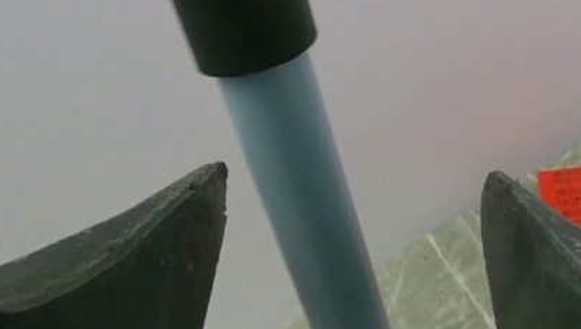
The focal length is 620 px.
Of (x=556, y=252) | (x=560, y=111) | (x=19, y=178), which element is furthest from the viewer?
(x=560, y=111)

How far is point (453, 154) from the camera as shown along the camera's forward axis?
27.57 inches

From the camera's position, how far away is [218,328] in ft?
2.124

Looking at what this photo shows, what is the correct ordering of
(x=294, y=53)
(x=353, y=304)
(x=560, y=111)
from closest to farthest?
1. (x=294, y=53)
2. (x=353, y=304)
3. (x=560, y=111)

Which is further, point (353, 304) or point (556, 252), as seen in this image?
point (353, 304)

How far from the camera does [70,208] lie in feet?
1.794

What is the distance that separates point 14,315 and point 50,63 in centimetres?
46.6

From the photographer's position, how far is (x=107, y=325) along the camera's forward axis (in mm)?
92

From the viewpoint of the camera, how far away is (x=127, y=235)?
10.4cm

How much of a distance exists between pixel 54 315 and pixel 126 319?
0.021 meters

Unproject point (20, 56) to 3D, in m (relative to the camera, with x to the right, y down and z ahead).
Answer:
(-0.202, -0.083, 0.490)

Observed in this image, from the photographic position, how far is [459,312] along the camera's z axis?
0.604 meters

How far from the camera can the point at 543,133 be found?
754mm

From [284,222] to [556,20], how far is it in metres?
0.678

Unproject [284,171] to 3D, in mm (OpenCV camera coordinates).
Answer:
(-1, 1, 126)

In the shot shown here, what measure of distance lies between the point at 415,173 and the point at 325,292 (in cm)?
56.2

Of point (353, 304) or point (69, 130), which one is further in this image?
point (69, 130)

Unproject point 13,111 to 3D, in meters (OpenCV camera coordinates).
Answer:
(-0.210, -0.042, 0.503)

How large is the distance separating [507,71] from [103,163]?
450 millimetres

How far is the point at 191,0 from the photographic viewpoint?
0.108 metres

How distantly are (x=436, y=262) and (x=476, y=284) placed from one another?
0.058m

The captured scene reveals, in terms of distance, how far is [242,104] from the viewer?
0.389 ft

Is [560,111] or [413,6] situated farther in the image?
[560,111]
